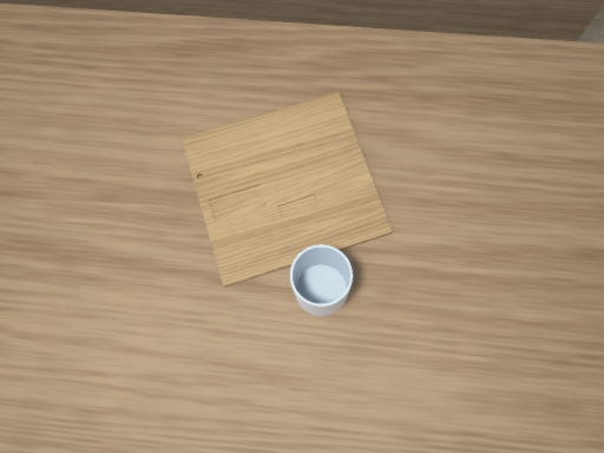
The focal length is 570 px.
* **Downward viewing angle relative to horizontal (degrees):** 73
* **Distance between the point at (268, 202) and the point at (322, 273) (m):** 0.105
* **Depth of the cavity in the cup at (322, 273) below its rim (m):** 0.076
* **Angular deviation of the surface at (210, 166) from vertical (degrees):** 90
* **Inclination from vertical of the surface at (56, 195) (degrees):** 90
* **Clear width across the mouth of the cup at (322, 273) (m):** 0.058
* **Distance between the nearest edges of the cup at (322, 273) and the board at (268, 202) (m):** 0.007
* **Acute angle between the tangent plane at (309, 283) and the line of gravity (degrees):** 90
